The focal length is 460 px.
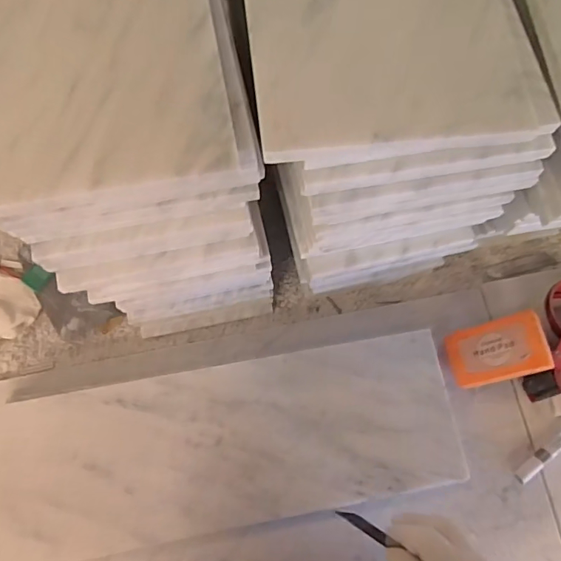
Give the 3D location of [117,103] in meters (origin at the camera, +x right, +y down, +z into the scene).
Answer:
(-0.086, -0.093, 0.251)

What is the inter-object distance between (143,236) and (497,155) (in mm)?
233

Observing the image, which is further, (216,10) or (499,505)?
(499,505)

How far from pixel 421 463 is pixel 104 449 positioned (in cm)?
30.4

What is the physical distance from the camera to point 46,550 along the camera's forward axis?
40.6 cm

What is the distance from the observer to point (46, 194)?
0.23 meters

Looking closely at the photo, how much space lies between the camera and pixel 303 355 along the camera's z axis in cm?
47.2

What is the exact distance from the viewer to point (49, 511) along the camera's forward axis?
41.4 centimetres

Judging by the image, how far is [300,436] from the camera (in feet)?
1.47

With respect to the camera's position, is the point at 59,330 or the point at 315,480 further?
the point at 59,330

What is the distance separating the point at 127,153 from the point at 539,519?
529 mm

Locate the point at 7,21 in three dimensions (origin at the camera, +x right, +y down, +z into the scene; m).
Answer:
(-0.152, -0.144, 0.267)

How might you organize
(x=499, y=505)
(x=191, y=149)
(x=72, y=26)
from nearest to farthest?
(x=191, y=149) < (x=72, y=26) < (x=499, y=505)

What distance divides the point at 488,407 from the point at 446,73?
379 millimetres

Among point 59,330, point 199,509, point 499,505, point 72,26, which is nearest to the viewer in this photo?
point 72,26

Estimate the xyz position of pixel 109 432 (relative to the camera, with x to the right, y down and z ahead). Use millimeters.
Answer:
(-165, 146, 437)

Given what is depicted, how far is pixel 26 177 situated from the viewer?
235 mm

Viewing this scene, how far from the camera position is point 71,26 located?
0.27 meters

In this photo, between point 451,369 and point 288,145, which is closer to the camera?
point 288,145

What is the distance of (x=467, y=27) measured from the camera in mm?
280

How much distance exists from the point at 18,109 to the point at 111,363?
32.7 cm

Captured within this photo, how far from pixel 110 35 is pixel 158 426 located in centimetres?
32.9

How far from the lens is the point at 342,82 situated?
0.872ft
